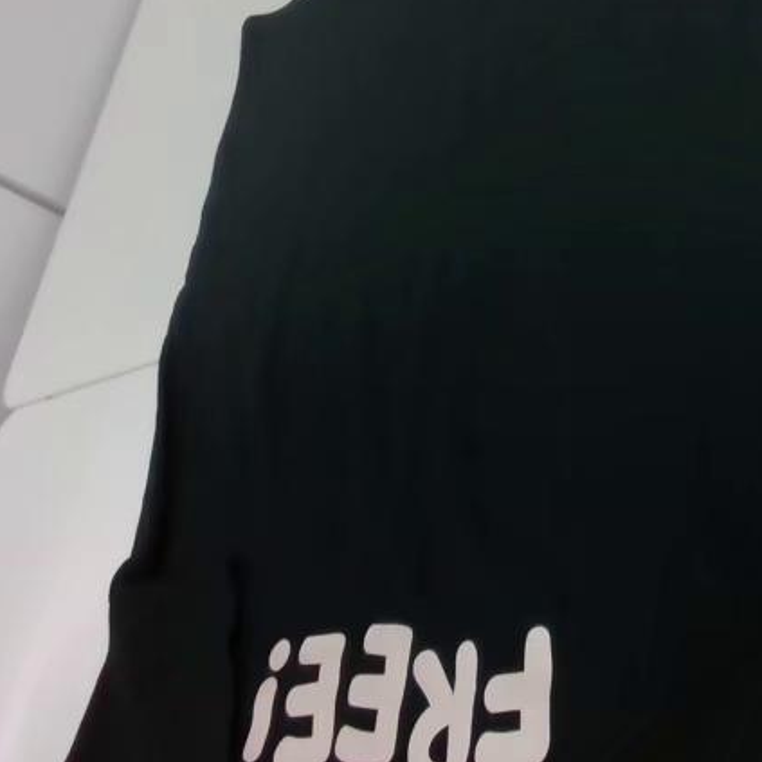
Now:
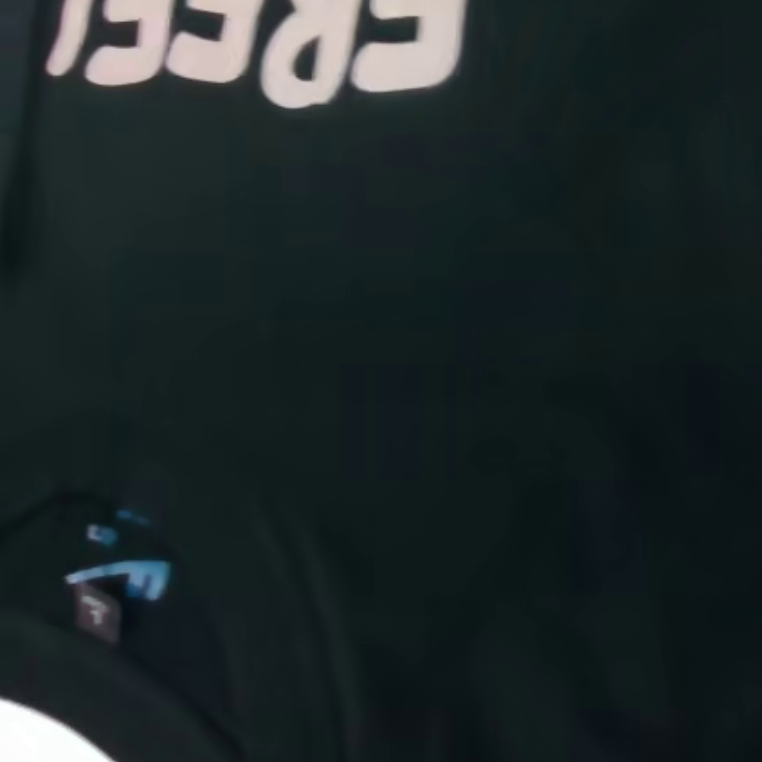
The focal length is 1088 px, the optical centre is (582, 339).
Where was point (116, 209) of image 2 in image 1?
out of view
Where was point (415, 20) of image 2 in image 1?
[517, 713]
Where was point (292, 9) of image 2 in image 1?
[427, 705]
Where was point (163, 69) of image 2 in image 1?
[331, 756]
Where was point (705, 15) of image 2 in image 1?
[722, 710]
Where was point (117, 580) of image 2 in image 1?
out of view
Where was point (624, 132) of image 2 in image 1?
out of view
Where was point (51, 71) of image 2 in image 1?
[246, 759]
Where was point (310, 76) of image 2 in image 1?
[444, 760]
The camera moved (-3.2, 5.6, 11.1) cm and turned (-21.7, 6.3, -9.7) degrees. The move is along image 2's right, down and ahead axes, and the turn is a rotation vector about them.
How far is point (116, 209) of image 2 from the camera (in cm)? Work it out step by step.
Same point in image 1: out of view, so can't triangulate
Estimated depth ≈ 33.5 cm
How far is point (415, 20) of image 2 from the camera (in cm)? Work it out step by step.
Same point in image 1: (517, 713)
Lens distortion: small
Corrected for the turn = (517, 713) rotated by (21.7, -6.3, 9.7) degrees = (375, 265)
Parallax in y = 265 - 20 = 245 px
Pixels from centre = 265 - 339 = -74 px
Depth = (focal length × move down - pixels from centre × move ahead) / parallax = (1088 × 5.6 - (-74) × 11.1) / 245 = (6092.8 - (-821.4)) / 245 = 6914.2 / 245 = 28.2 cm
